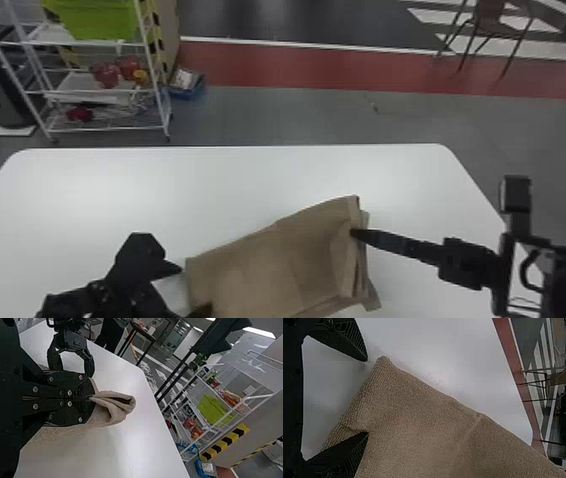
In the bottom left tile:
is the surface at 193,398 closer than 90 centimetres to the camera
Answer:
no
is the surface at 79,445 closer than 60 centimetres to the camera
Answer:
yes
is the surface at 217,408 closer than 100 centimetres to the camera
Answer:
no
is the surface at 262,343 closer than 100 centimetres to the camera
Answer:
no
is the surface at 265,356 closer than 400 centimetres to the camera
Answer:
yes
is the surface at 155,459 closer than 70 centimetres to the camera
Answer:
yes
